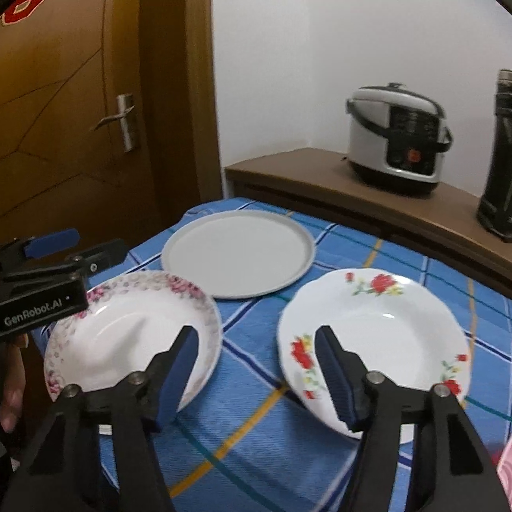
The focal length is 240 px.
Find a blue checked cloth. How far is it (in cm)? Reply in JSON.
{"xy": [243, 448], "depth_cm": 13.0}
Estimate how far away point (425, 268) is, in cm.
27.4
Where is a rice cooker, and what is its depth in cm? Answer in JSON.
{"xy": [401, 137], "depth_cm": 30.9}
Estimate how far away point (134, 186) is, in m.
0.561
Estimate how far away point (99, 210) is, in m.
0.506
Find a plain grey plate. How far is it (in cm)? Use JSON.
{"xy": [234, 255], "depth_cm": 31.3}
